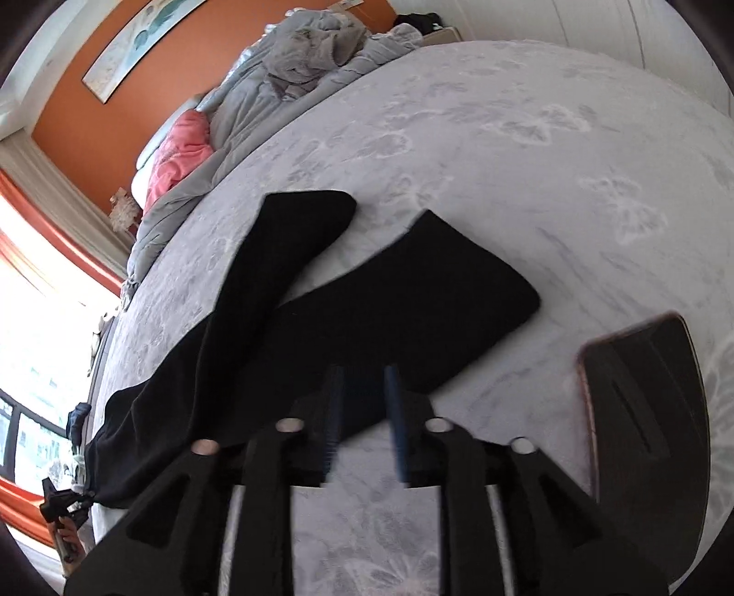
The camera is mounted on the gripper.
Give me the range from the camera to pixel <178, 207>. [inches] 35 inches
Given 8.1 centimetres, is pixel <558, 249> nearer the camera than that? no
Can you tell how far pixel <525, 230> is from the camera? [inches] 7 inches
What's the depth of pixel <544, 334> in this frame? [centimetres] 13 centimetres
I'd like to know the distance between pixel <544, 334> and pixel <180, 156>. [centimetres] 138 centimetres
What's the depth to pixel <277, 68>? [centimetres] 85 centimetres
